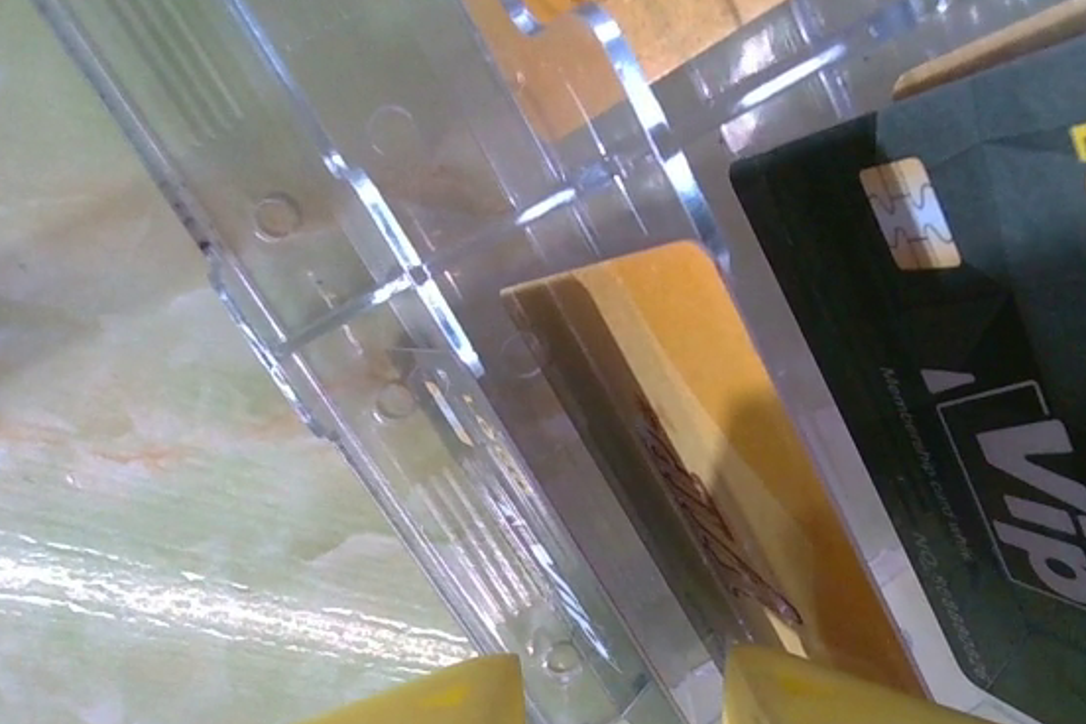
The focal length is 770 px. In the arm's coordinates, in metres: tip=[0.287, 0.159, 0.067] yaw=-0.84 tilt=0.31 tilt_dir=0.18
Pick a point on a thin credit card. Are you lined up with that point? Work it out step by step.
Thin credit card: at (1000, 250)
Where the gripper would land: (572, 526)
Gap right in the picture ≈ 0.029 m
Gap up in the picture ≈ 0.052 m
Picture right, in the arm's axes = (cos(yaw), sin(yaw)) = (cos(-0.84), sin(-0.84)) = (0.667, -0.745)
Picture up, in the arm's axes = (-sin(yaw), cos(yaw)) = (0.745, 0.667)
Move = gap right × picture right + gap up × picture up = 0.029 × (0.667, -0.745) + 0.052 × (0.745, 0.667) = (0.058, 0.013) m
New position = tip + move = (0.287, 0.159) + (0.058, 0.013) = (0.345, 0.172) m
Length of the move = √(0.058² + 0.013²) = 0.059 m
Lined up (within 0.02 m)? 0.059 ≥ 0.02, so no
